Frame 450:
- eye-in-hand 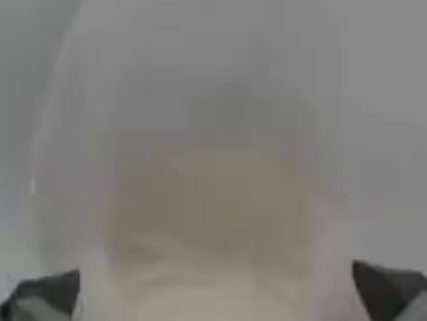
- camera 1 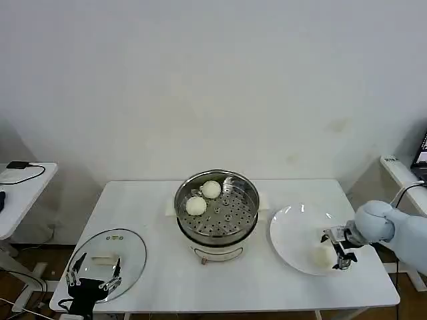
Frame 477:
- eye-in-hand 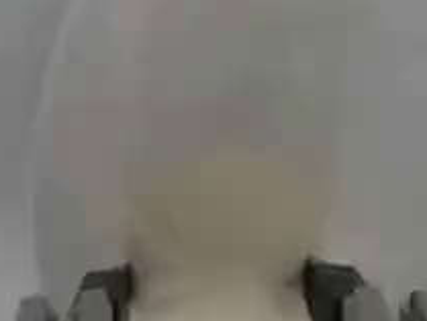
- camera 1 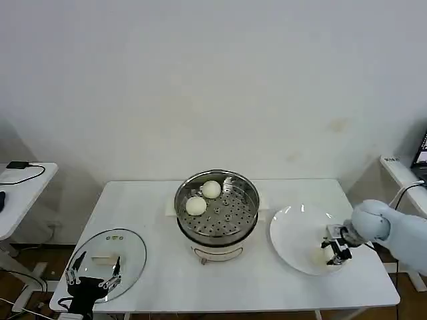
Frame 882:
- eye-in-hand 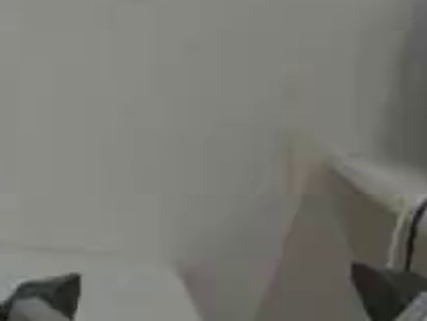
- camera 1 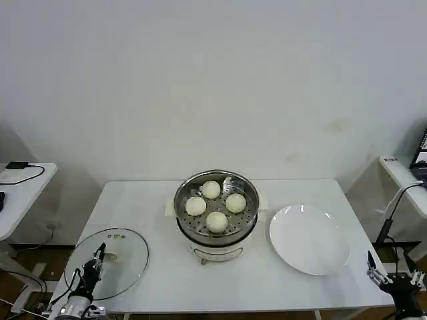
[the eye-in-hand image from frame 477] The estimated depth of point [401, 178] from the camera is 10.3 inches.
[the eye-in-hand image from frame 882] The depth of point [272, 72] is 29.4 inches.
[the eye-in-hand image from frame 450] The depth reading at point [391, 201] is 11.2 inches.
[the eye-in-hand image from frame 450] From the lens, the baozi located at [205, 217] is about 10.5 inches away.
